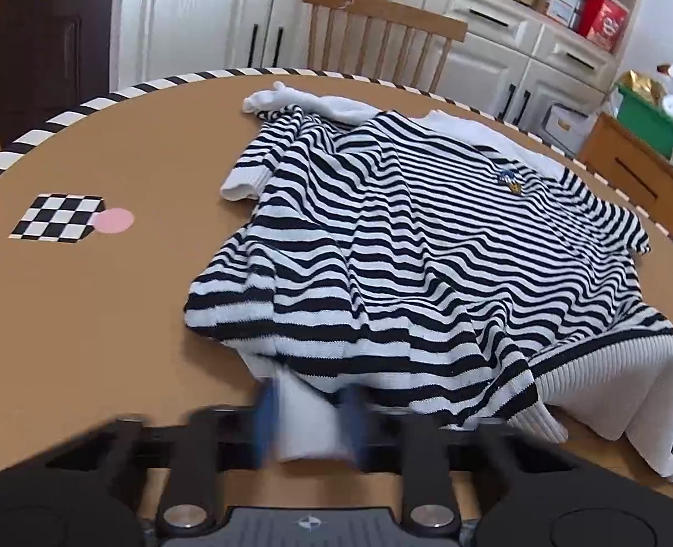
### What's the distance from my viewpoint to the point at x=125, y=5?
roughly 906 millimeters

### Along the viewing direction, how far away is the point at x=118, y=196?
roughly 254 millimeters

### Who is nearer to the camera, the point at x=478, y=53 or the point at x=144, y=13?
the point at x=144, y=13

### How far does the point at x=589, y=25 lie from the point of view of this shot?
roughly 1180 millimeters

